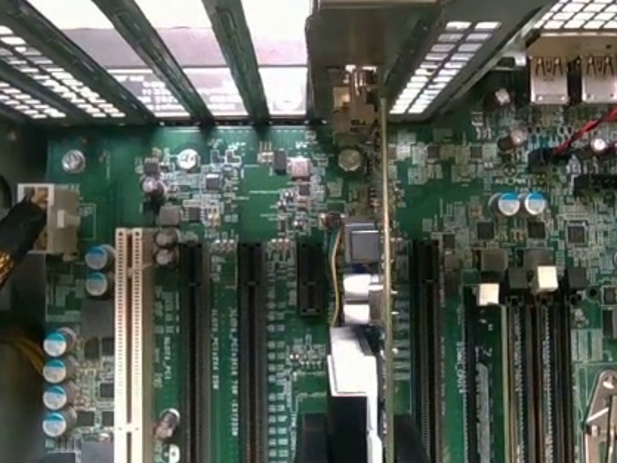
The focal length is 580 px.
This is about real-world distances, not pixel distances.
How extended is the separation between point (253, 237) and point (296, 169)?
0.029 metres

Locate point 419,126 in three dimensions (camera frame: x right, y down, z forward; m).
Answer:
(0.041, -0.039, 0.215)

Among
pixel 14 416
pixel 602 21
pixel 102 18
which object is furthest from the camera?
pixel 14 416

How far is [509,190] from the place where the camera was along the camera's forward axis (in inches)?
8.42

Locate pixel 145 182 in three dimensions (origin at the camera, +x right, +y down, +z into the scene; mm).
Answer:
(-57, -17, 203)

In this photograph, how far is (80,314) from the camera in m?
0.207

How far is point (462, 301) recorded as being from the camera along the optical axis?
8.34 inches

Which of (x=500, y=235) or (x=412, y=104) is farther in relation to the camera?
(x=500, y=235)

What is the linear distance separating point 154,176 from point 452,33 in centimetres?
12.6

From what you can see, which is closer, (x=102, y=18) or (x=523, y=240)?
(x=102, y=18)

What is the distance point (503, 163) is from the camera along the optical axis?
214 mm

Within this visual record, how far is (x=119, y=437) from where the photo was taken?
0.196m

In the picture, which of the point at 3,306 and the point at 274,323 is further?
the point at 274,323

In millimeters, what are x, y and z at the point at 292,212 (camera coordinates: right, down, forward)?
(-6, -7, 213)

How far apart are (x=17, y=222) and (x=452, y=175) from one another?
0.475 feet

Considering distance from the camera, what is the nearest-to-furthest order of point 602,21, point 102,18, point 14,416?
point 102,18, point 602,21, point 14,416

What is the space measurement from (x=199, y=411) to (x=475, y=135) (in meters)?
0.142

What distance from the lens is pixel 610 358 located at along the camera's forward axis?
0.693 ft

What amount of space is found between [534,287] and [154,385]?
0.448 feet

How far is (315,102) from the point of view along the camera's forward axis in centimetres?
18.6

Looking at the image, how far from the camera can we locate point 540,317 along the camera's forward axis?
208 millimetres

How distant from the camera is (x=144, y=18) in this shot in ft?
0.391

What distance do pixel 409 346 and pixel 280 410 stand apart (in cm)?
5.1
